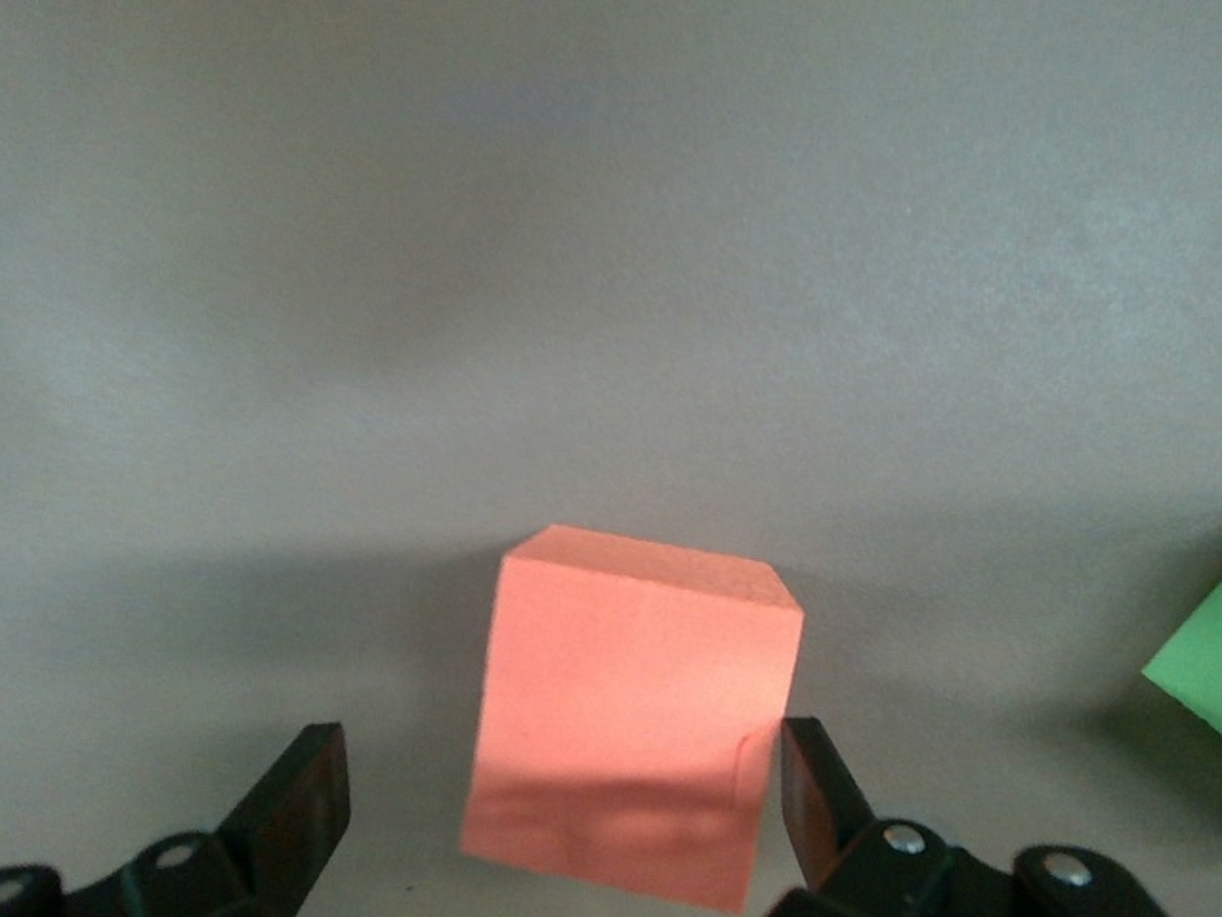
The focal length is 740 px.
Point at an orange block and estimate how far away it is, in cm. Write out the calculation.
Position in the image: (642, 658)
Opposite edges: (485, 683), (771, 742)
Size in pixels = √((771 − 485)² + (742 − 683)²) = 292 px
Real size ≈ 5.8 cm
Distance from the camera = focal length × real size ÷ size in pixels = 740 × 5.8 ÷ 292 = 14.7 cm
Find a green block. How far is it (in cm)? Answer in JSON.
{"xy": [1186, 667], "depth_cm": 18.2}
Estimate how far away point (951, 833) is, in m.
0.194
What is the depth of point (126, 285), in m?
0.208
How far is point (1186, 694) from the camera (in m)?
0.180
